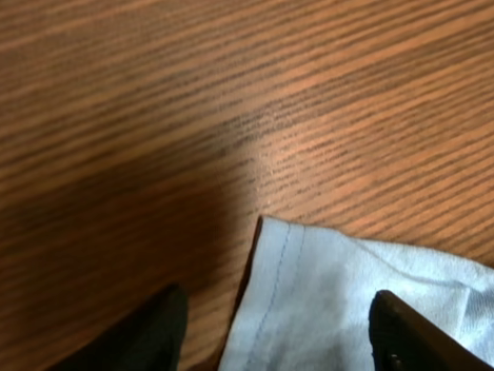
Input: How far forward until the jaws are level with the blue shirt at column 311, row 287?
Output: roughly 2.1 cm
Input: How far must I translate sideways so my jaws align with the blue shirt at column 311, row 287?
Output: right 1.1 cm
